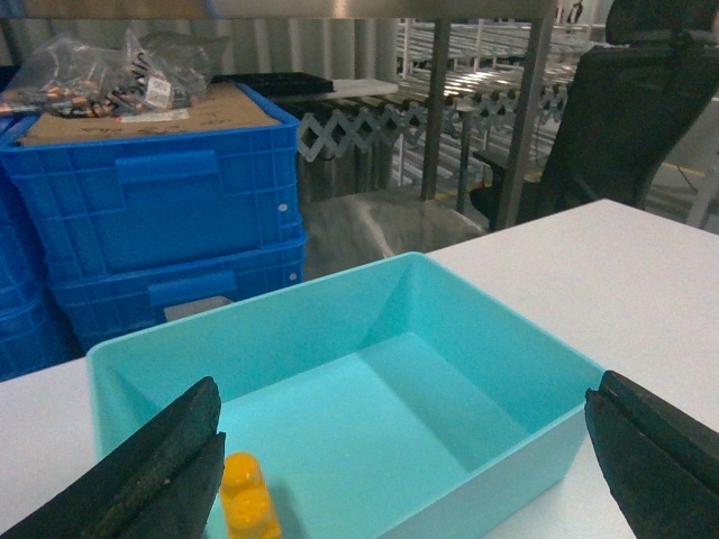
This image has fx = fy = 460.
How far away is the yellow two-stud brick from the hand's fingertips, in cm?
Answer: 22.3 cm
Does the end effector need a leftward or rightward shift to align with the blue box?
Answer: left
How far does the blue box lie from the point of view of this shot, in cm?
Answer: 40.8 cm
